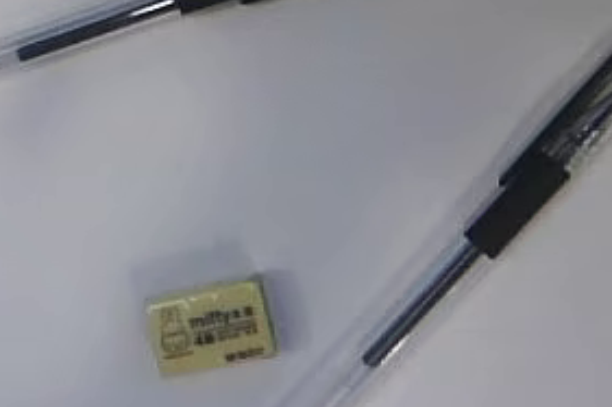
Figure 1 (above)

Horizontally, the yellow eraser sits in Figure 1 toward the left.
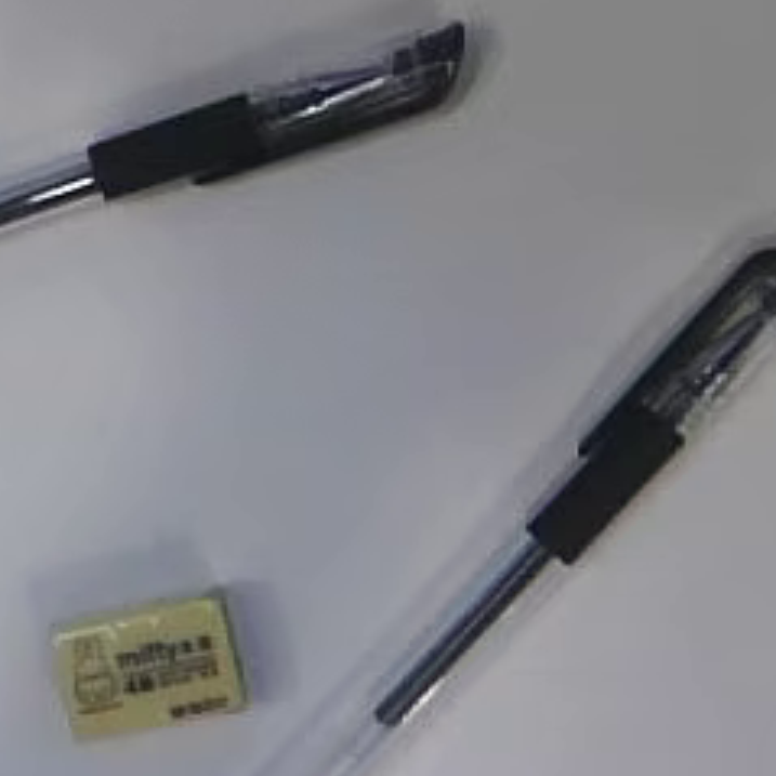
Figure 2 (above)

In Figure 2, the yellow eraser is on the left.
